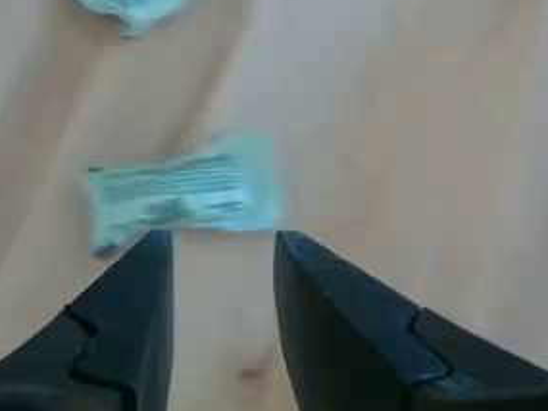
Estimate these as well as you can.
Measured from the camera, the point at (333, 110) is 20.1 centimetres away.
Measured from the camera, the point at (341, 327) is 7.6 centimetres away.
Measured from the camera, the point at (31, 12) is 21.4 centimetres away.
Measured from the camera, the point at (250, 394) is 17.8 centimetres away.
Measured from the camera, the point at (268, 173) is 19.1 centimetres away.
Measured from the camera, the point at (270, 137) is 19.9 centimetres away.
